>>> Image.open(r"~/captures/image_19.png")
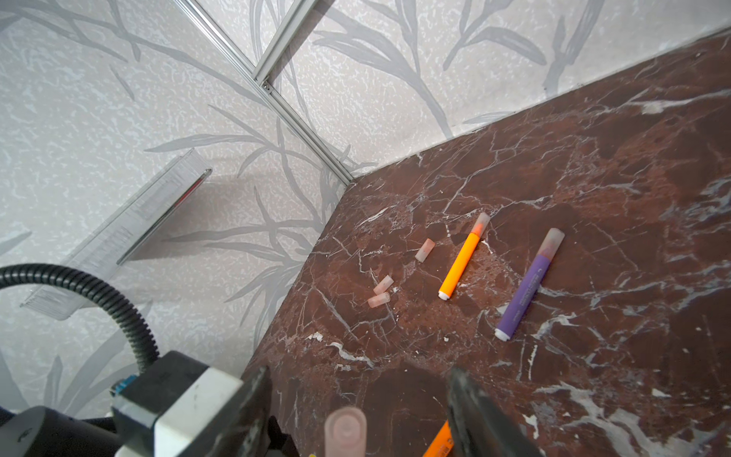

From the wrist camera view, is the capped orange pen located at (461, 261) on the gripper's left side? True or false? false
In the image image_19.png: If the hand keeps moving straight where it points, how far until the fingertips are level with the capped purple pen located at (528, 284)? ~160 millimeters
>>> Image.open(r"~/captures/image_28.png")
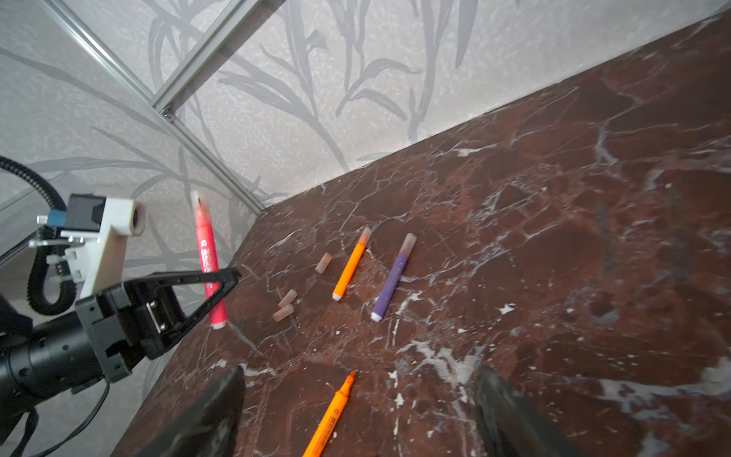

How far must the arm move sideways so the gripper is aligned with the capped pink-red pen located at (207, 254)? left 146 millimeters
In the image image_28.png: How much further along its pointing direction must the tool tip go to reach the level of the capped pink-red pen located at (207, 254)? ~162 millimeters
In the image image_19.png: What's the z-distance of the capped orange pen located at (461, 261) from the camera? ~357 millimeters
